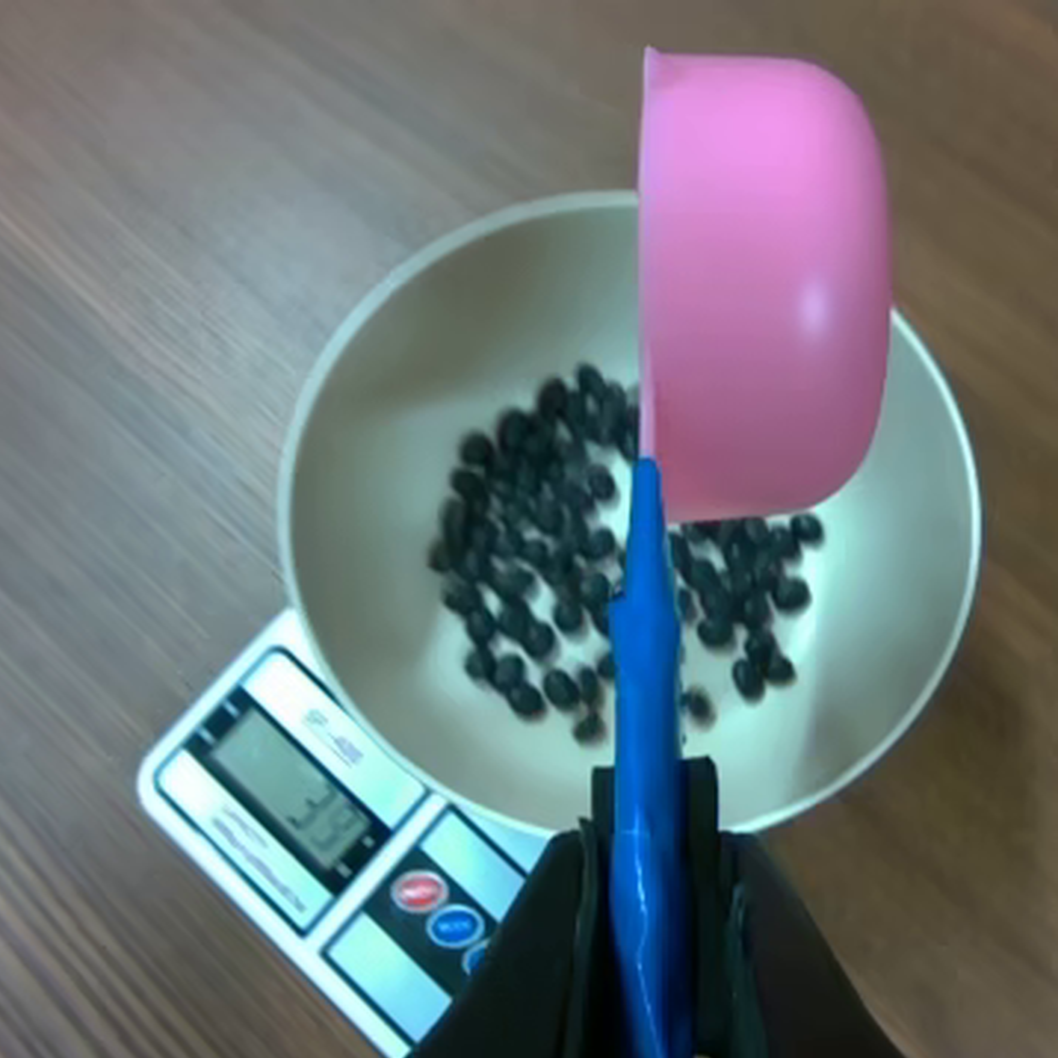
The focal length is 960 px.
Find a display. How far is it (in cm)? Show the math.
Position in the image: (255, 755)
Endpoints: (231, 729), (348, 846)
Apparent span = √((348 - 231)² + (846 - 729)²) = 165 px
True span ≈ 5.0 cm
Depth = focal length · true span / apparent span = 960 · 5.0 / 165 = 29.1 cm
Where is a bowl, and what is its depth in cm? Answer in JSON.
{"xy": [506, 308], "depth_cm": 27.2}
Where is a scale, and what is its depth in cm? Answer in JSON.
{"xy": [373, 882], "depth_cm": 27.5}
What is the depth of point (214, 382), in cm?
34.6
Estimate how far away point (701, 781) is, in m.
0.09
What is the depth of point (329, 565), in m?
0.23
